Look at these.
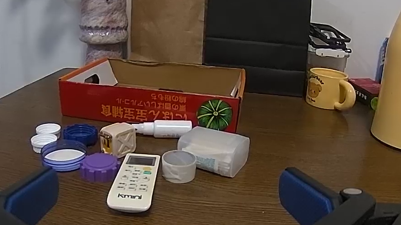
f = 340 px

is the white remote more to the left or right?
left
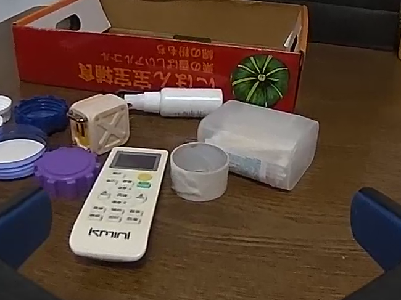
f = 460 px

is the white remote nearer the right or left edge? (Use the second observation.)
left
